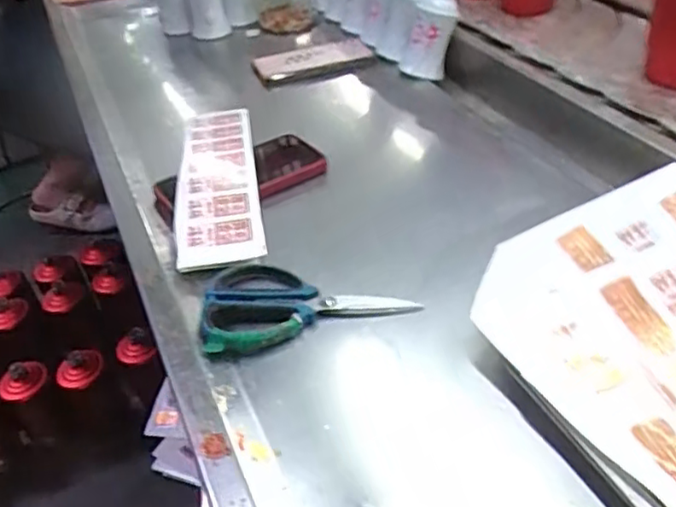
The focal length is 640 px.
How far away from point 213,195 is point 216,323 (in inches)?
7.29

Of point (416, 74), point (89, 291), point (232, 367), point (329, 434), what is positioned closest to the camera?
point (329, 434)

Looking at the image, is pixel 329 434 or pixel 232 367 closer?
pixel 329 434

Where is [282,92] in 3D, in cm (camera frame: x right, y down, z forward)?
(-8.0, -22.9, 91.0)

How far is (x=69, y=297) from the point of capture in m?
1.185

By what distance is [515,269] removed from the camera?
1.526 ft

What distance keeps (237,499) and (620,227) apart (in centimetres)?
34.4

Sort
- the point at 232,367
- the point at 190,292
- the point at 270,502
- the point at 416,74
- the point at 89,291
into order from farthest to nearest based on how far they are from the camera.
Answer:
1. the point at 89,291
2. the point at 416,74
3. the point at 190,292
4. the point at 232,367
5. the point at 270,502

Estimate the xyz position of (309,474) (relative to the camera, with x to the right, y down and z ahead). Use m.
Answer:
(-0.018, 0.135, 0.391)

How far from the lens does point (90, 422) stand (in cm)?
110.9

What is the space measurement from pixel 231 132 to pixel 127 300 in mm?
547

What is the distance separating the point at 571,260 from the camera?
0.475 metres

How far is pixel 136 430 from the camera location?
112.0 cm

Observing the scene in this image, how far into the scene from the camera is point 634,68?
0.749m

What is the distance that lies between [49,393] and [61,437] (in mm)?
81

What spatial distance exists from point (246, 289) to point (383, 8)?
58.4 cm

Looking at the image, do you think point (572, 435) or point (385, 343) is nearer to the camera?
point (572, 435)

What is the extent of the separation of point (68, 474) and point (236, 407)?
0.818 metres

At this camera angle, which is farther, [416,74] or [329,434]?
[416,74]

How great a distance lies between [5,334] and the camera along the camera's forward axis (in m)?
1.163

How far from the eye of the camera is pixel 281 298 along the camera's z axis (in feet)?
1.649

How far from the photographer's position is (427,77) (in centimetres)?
89.3

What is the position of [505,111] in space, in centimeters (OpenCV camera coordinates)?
(21.0, -17.8, 79.8)
